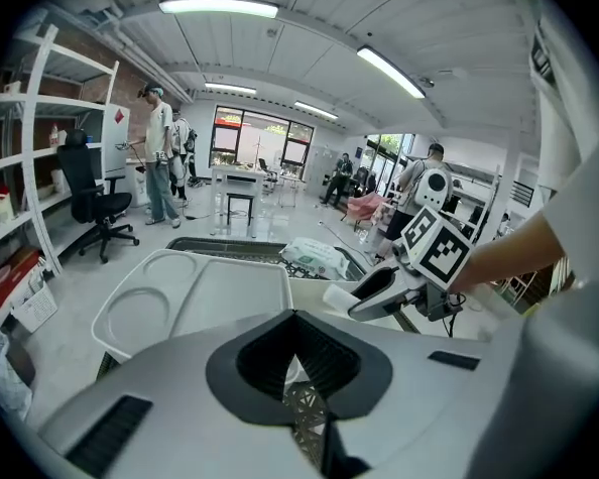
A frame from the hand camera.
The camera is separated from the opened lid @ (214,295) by 21 cm.
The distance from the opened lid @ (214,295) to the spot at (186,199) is 320 cm.
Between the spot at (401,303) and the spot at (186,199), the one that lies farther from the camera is the spot at (186,199).
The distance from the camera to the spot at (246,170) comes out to 150 cm.
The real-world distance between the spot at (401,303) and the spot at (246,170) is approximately 171 cm.
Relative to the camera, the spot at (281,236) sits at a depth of 212 cm.
